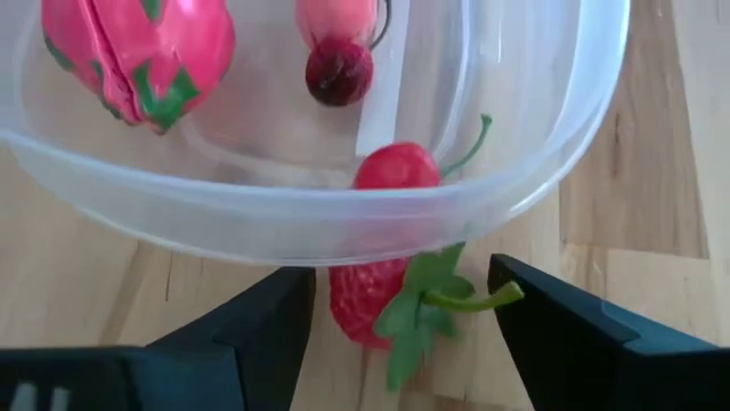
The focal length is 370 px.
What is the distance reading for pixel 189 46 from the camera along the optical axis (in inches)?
4.16

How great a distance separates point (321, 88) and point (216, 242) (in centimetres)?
6.4

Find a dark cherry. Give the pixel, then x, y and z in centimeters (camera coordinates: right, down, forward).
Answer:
(338, 70), at (-0.9, -4.4, 11.9)

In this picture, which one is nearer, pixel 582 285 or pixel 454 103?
pixel 582 285

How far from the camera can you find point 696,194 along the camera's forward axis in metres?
0.128

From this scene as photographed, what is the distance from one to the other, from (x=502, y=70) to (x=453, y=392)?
0.394ft

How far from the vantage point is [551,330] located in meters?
0.075

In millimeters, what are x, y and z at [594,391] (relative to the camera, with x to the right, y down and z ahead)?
(39, 32, 64)

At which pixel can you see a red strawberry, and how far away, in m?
(364,307), 0.090 m

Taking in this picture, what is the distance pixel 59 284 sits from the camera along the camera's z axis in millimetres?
127

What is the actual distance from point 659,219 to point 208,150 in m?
0.164

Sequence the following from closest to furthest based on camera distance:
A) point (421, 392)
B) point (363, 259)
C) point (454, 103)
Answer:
point (363, 259)
point (421, 392)
point (454, 103)

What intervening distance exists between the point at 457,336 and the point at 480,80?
0.321 ft

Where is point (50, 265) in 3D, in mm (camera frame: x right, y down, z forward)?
(-112, 20, 130)

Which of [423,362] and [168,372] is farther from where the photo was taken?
[423,362]

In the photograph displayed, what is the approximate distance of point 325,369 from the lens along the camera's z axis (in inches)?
4.44

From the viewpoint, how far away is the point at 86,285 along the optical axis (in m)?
0.126

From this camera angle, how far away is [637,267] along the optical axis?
12.0 cm

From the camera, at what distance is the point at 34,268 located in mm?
129
